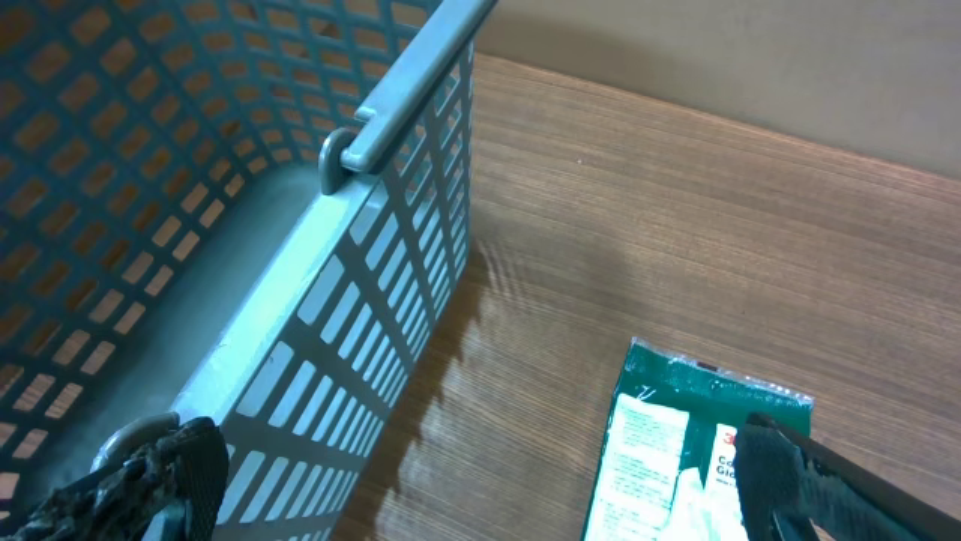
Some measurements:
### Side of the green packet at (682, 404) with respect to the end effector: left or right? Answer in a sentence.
To bring the tool in line with the green packet at (682, 404), nudge it right.

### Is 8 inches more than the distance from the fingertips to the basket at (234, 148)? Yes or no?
no

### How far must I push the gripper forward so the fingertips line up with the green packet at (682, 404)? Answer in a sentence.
For the fingertips to be even with the green packet at (682, 404), the arm must advance 8.4 inches.

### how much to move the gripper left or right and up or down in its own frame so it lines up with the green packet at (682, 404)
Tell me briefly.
You'd move 5.9 inches to the right and 7.0 inches down.

